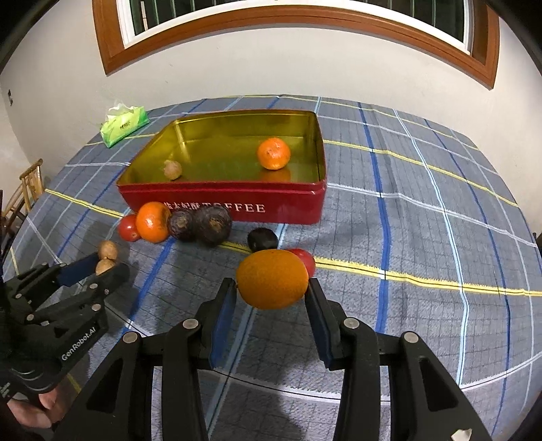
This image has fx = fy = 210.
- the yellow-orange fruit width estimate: 1.5 in.
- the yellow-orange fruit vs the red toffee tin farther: The red toffee tin.
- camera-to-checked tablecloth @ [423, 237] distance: 7.3 in.
